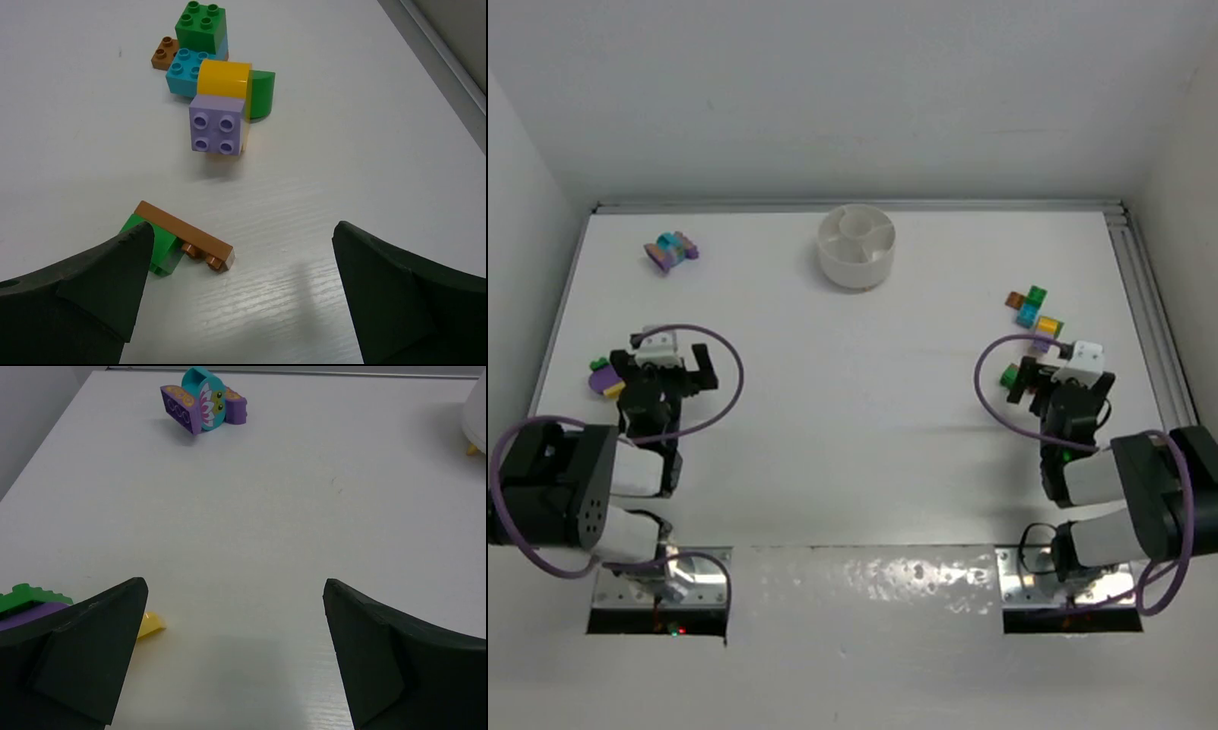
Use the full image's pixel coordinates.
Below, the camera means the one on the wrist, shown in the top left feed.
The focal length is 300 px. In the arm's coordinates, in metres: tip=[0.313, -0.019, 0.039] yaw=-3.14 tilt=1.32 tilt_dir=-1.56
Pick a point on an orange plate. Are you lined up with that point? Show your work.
Orange plate: at (184, 231)
Spot straight below the gripper: (246, 257)
Offset right in the picture ≈ -0.035 m
Offset up in the picture ≈ 0.008 m
Picture right, in the arm's axes = (cos(yaw), sin(yaw)) = (cos(-3.14), sin(-3.14)) = (-1.000, -0.002)
Picture up, in the arm's axes = (-sin(yaw), cos(yaw)) = (0.002, -1.000)
Move = offset right · picture right + offset up · picture up = -0.035 · (-1.000, -0.002) + 0.008 · (0.002, -1.000) = (0.035, -0.008) m
Goal = tip + move = (0.313, -0.019) + (0.035, -0.008) = (0.348, -0.027) m
Distance to move = √(0.035² + (-0.008)²) = 0.036 m
Lined up (within 0.02 m)? 0.036 ≥ 0.02, so no
